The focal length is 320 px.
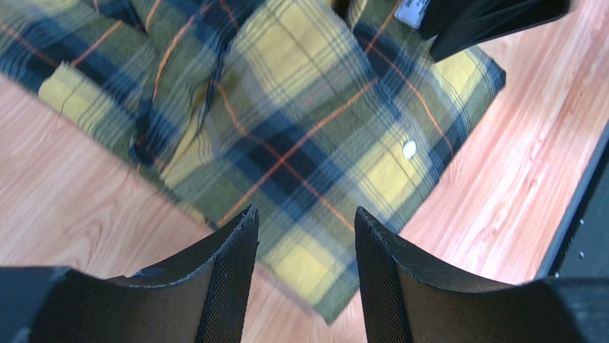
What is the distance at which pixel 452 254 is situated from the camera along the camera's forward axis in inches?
12.13

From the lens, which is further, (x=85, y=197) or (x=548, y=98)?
(x=548, y=98)

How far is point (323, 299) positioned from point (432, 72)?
202 millimetres

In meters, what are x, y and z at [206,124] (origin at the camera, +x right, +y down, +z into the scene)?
(-0.070, -0.034, 0.229)

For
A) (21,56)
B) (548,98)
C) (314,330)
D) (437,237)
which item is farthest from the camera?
(548,98)

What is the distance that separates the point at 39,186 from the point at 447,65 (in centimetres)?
32.1

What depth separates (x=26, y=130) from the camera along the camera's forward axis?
0.716 feet

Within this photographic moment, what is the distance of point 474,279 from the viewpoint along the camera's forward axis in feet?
0.225

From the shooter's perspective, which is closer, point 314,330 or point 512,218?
point 314,330

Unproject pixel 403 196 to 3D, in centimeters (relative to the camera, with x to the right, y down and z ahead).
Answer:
(8.0, 2.0, 25.6)

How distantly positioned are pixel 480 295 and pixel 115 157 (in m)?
0.252

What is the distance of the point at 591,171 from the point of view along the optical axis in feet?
1.198

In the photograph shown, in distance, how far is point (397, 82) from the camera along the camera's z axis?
0.812 feet

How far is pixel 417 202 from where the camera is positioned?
0.873 feet

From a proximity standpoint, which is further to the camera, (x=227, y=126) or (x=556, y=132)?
(x=556, y=132)

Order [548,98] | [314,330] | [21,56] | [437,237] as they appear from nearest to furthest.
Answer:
[21,56] → [314,330] → [437,237] → [548,98]

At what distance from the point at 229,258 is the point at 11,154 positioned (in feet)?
0.715

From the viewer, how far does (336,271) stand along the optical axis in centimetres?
24.3

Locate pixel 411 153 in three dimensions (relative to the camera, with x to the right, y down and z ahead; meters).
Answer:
(0.086, -0.015, 0.254)

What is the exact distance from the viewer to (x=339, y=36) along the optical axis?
0.738 ft

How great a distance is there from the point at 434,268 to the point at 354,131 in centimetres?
16.7

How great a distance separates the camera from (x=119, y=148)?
0.730 feet

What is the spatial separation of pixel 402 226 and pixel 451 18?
0.516 feet
